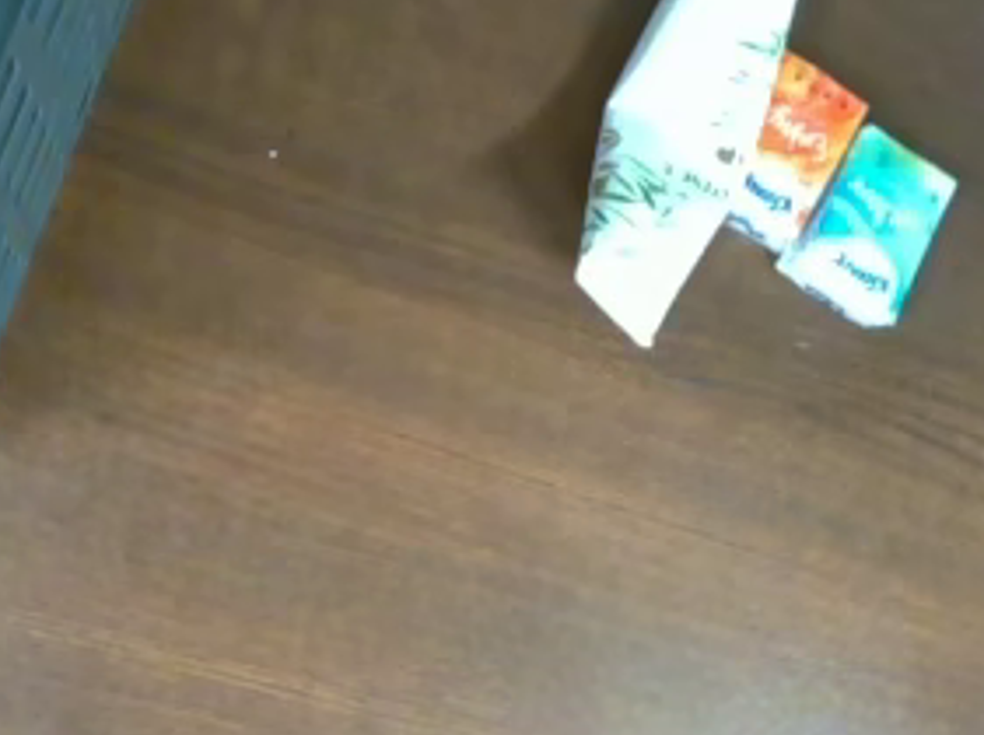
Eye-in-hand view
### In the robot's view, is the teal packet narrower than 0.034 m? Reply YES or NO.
NO.

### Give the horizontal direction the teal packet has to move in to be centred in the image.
Left.

